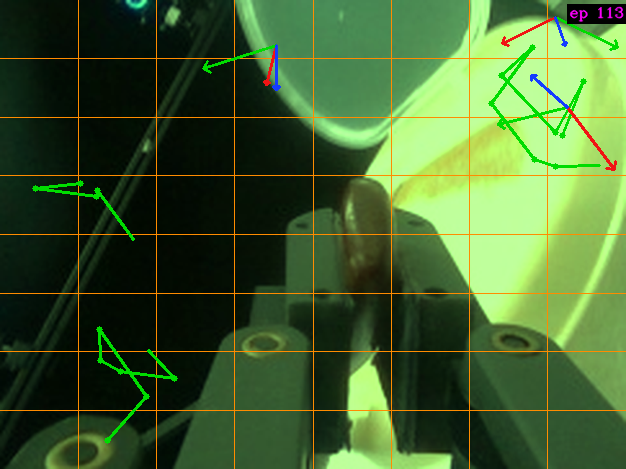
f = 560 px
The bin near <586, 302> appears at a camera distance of 16 cm.
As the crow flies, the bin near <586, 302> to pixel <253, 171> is 129 cm.
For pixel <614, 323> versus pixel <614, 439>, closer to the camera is pixel <614, 439>.
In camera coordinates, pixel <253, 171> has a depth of 142 cm.
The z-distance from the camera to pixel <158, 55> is 140 cm.
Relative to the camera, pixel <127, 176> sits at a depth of 129 cm.
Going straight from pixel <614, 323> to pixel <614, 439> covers 14 cm.
